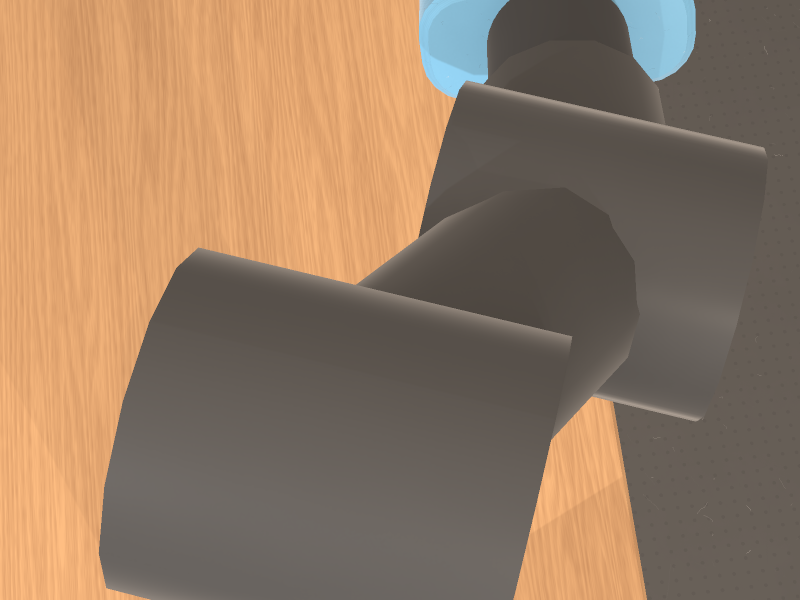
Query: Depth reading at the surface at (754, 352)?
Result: around 181.5 centimeters
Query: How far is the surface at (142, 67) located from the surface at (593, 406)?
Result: around 30.3 centimeters
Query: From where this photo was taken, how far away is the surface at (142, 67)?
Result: around 88.0 centimeters
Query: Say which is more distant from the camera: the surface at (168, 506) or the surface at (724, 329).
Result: the surface at (724, 329)
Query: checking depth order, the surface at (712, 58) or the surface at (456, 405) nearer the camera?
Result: the surface at (456, 405)
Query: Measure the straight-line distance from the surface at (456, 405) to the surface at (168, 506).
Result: around 6.5 centimeters
